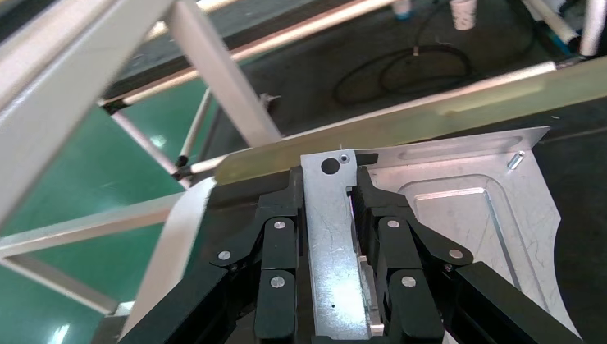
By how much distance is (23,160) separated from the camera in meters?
0.16

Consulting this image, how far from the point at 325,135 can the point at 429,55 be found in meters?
0.84

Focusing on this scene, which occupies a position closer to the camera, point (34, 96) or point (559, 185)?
point (34, 96)

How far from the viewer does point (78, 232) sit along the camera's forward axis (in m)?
0.61

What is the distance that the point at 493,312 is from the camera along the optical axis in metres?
0.09

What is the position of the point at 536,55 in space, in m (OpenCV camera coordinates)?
(0.568, -0.285, 0.861)

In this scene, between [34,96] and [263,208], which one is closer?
[263,208]

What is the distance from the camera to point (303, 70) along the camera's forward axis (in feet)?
4.06

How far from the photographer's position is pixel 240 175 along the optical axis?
33.7cm

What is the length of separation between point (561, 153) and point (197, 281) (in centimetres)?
24.6

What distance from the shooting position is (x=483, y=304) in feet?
0.30

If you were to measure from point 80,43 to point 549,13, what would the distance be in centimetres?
103.0

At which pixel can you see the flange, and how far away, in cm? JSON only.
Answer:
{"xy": [334, 239], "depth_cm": 14.2}

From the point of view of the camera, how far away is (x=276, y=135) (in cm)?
45.9

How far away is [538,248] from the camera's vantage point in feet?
0.65

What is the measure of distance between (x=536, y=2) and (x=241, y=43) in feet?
2.52

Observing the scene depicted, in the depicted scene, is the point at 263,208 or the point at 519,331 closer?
the point at 519,331

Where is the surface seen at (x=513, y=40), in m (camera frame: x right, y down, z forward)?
(0.550, -0.344, 0.927)
